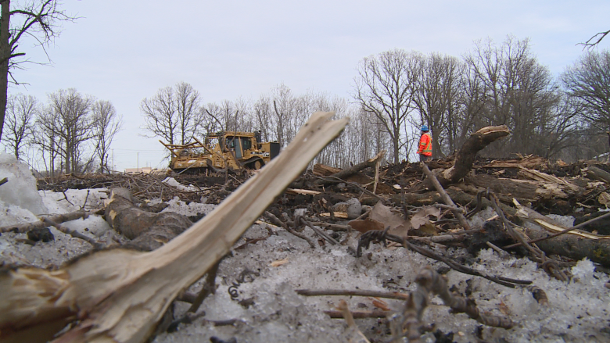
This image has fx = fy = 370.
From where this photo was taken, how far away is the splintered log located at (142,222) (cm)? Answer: The camera is 205.3 cm from the splintered log located at (142,222).
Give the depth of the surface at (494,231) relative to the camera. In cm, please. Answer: It's about 208.5 cm away.
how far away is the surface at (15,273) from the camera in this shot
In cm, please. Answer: 108.7 cm.
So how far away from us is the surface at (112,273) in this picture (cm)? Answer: 117.4 cm, roughly.
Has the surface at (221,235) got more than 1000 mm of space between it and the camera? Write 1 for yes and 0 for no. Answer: 1
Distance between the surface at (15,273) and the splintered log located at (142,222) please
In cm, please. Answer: They're about 96.7 cm apart.
